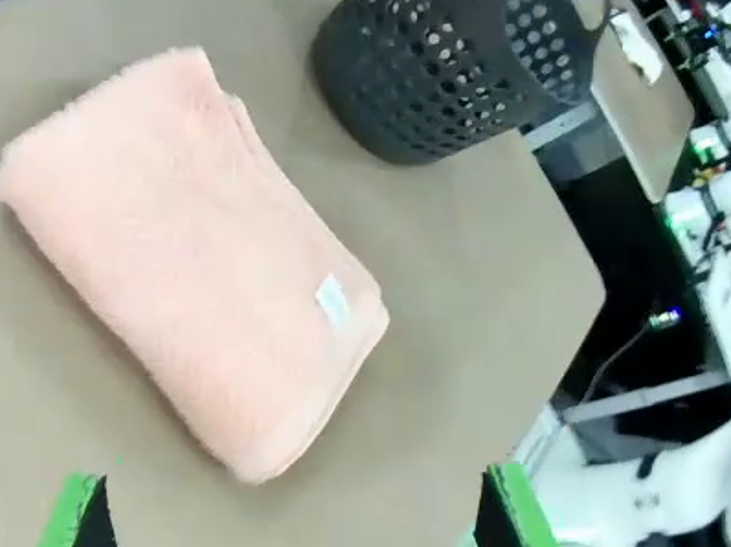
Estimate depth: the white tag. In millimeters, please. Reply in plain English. 460 mm from the camera.
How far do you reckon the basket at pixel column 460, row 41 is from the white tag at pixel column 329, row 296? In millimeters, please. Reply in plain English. Close to 241 mm.
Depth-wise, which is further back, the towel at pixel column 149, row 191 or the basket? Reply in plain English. I'd go with the basket.
